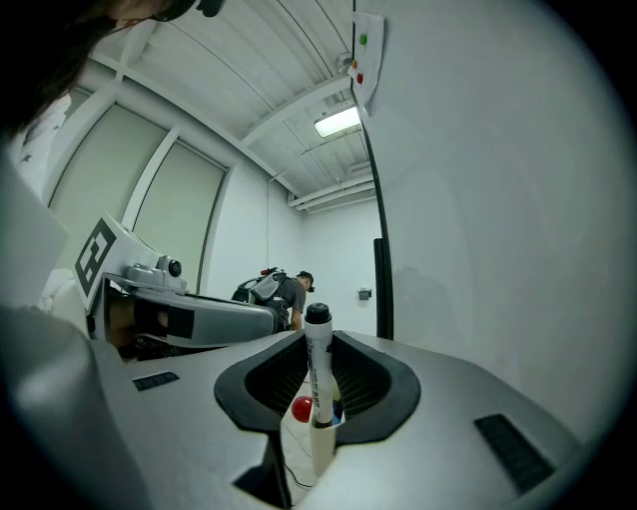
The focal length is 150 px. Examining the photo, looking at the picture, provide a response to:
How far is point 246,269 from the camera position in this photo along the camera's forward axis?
5.611 ft

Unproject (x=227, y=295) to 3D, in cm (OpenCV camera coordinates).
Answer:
(-98.3, 43.6, 145.6)

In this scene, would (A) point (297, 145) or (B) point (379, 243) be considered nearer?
(B) point (379, 243)

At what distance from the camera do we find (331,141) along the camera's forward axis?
170.5cm

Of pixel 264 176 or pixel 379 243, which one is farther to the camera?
pixel 264 176

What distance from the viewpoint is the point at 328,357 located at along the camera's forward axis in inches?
3.66

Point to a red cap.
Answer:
(302, 407)

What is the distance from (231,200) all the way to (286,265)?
4.025 ft

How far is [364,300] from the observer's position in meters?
2.084

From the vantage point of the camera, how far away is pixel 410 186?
14.2 cm

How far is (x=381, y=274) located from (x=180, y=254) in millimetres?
1817

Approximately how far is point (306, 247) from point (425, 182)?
266.0cm

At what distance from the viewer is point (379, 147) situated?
0.216 metres

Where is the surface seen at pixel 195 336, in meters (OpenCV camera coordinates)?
(-0.076, 0.050, 0.071)

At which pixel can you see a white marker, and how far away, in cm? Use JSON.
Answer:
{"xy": [319, 369], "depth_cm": 9.2}

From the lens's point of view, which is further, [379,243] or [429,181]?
[379,243]

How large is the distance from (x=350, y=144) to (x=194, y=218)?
2169mm

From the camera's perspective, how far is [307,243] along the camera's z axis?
2.767 m

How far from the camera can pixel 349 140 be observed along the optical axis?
170.6cm
